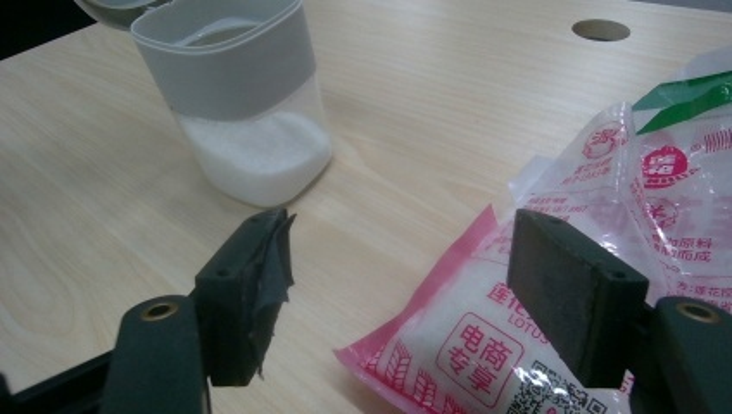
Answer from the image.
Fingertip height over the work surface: 8.0 centimetres
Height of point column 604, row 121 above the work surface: 5.5 centimetres
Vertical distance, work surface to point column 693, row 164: 5.0 centimetres
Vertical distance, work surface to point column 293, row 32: 9.5 centimetres
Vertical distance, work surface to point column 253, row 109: 7.0 centimetres
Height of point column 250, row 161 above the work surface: 3.8 centimetres
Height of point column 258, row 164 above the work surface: 3.5 centimetres
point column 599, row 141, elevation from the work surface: 5.2 centimetres
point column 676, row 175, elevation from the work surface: 4.6 centimetres
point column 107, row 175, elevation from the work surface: 0.0 centimetres
